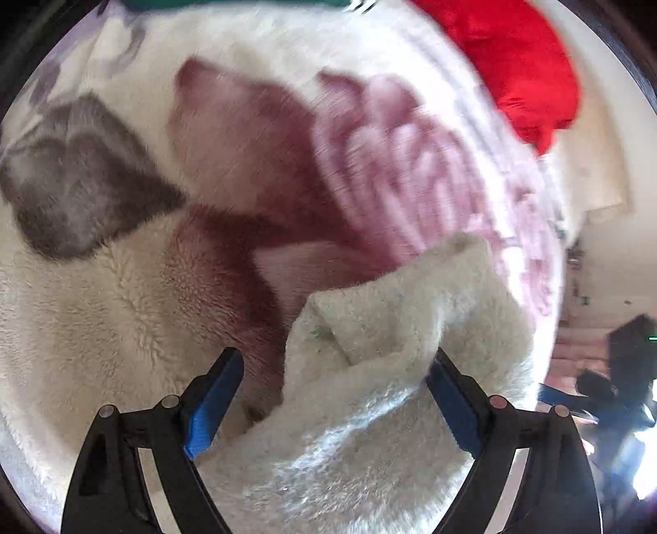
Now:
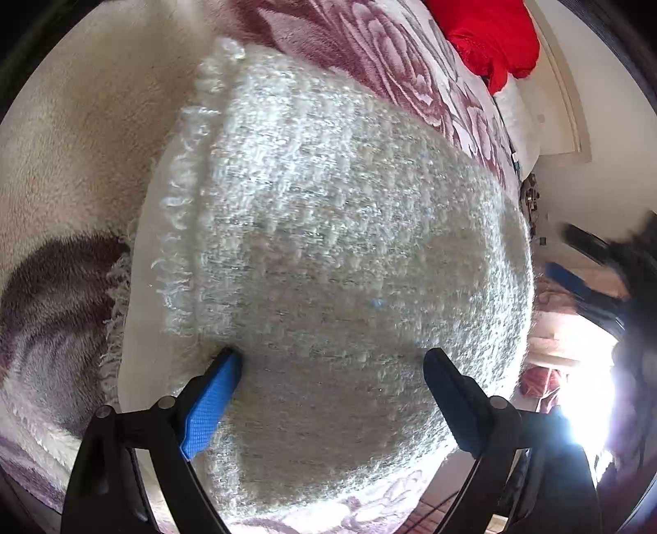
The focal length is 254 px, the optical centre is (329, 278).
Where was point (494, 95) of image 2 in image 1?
[542, 158]
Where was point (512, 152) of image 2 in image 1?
[559, 221]
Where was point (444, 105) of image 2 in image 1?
[497, 232]
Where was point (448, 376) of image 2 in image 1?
on the gripper
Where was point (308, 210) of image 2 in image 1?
out of view
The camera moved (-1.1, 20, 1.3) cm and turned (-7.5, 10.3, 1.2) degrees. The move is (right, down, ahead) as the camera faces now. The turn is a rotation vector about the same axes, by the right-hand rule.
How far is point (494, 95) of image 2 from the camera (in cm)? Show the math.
In image 1: (542, 158)
Lens distortion: too large to triangulate
Depth by eye ≈ 64.5 cm
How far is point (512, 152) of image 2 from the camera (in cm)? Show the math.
In image 1: (559, 221)
Lens distortion: too large to triangulate
Depth by eye ≈ 79.8 cm
